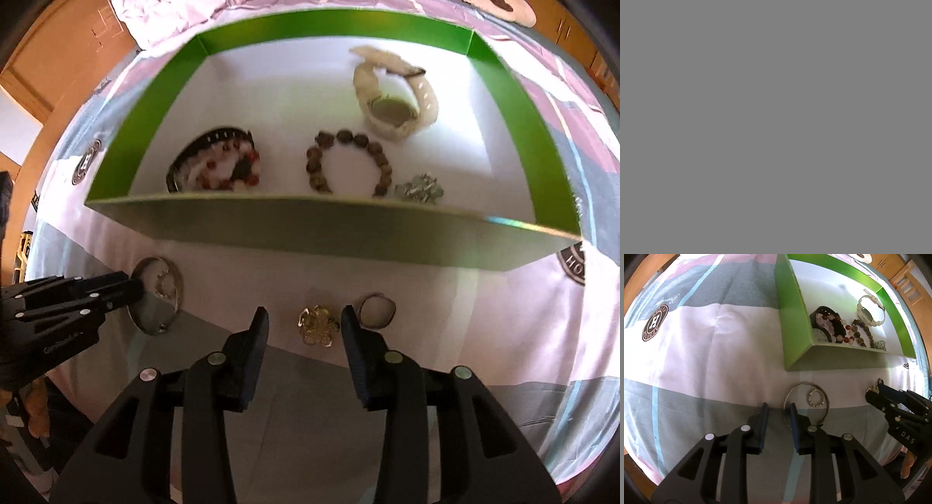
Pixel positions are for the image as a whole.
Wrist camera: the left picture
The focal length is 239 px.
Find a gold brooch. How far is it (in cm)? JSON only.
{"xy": [318, 324], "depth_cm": 12.7}
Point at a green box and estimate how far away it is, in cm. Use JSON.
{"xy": [310, 229], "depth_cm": 9.8}
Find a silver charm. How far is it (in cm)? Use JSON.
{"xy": [421, 189], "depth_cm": 12.4}
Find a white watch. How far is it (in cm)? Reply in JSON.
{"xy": [391, 104], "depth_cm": 14.3}
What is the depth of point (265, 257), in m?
0.146
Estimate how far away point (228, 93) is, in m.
0.197
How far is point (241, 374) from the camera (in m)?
0.071
